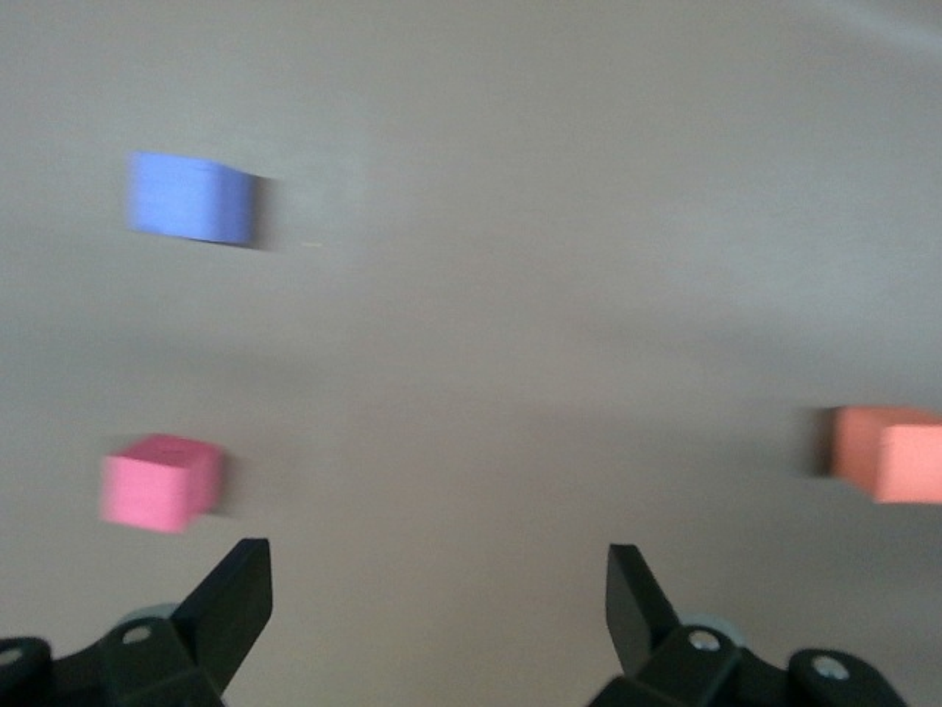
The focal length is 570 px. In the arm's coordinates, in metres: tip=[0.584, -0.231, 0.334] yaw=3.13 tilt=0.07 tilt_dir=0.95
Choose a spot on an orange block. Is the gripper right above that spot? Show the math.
Orange block: pixel (888, 448)
Going straight down, the gripper lands at: (479, 375)
Error right in the picture: about 0.318 m
Error up in the picture: about -0.050 m
Picture right, in the arm's axes = (cos(yaw), sin(yaw)) = (cos(3.13), sin(3.13)) = (-1.000, 0.012)
Picture up, in the arm's axes = (-sin(yaw), cos(yaw)) = (-0.012, -1.000)
Move = error right * picture right + error up * picture up = 0.318 * (-1.000, 0.012) + (-0.050) * (-0.012, -1.000) = (-0.317, 0.054) m
Target = tip + move = (0.584, -0.231) + (-0.317, 0.054) = (0.267, -0.177) m
Distance to move = sqrt((-0.317)^2 + 0.054^2) = 0.322 m
Lined up (within 0.02 m)? 0.322 >= 0.02, so no
